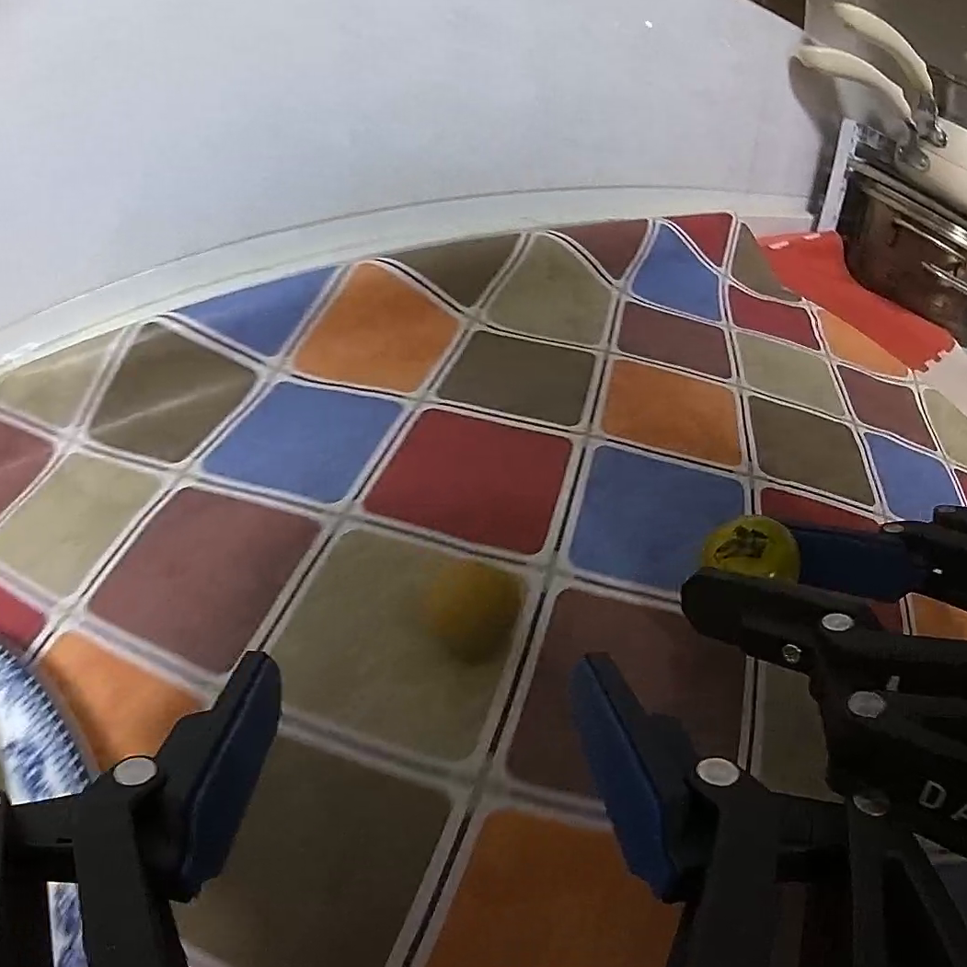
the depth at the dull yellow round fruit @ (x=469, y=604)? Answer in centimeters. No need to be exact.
Looks like 15 cm.
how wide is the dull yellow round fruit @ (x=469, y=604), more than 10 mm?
yes
